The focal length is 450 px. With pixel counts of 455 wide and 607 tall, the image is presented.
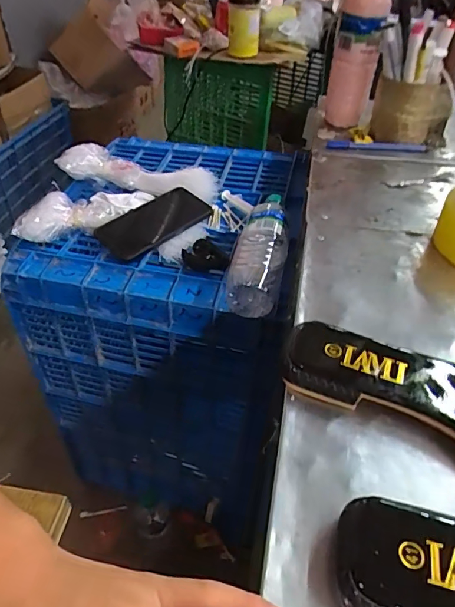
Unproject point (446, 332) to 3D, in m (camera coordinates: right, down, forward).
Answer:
(0.187, 0.024, 0.381)

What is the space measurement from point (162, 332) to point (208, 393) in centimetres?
14.6

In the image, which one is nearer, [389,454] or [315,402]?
[389,454]

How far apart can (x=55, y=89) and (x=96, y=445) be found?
1.64 metres

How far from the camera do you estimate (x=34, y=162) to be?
1.73 meters

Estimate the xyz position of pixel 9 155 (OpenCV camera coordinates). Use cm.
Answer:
(-77.3, -52.6, 158.4)

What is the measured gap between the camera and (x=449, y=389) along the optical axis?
12.43 inches

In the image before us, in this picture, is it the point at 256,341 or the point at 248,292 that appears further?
the point at 256,341

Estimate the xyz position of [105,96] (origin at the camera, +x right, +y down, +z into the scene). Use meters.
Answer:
(-0.581, -0.984, 2.120)

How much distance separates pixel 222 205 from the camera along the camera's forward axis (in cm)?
73.8

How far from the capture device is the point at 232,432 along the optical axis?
74.8 cm

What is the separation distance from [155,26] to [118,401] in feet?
4.28

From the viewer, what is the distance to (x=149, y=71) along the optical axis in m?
2.29

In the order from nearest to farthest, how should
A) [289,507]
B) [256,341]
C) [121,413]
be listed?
[289,507]
[256,341]
[121,413]

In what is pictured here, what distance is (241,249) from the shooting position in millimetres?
558

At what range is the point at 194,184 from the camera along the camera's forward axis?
0.72 m

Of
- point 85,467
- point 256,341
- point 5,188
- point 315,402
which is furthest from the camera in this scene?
point 5,188

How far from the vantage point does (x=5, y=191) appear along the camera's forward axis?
1.59 m

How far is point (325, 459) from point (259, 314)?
0.830 feet

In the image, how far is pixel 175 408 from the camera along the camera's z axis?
739mm

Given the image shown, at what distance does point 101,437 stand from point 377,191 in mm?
652

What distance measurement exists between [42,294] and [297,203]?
41.6 centimetres
